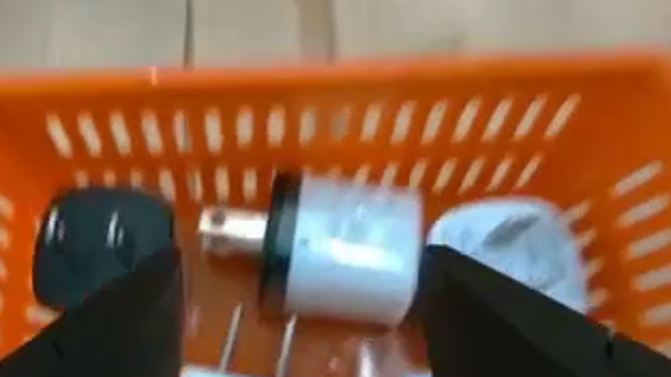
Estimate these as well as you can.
What distance is the point at (x=114, y=288) from the camera at?
=> Roughly 3.4 in.
What's the z-distance of the white plug adapter seen at (x=344, y=240) from the camera?
=> Roughly 5.9 in.
Tell me how far into the scene the point at (x=609, y=313) sits, measured from the camera.
=> Roughly 6.3 in.
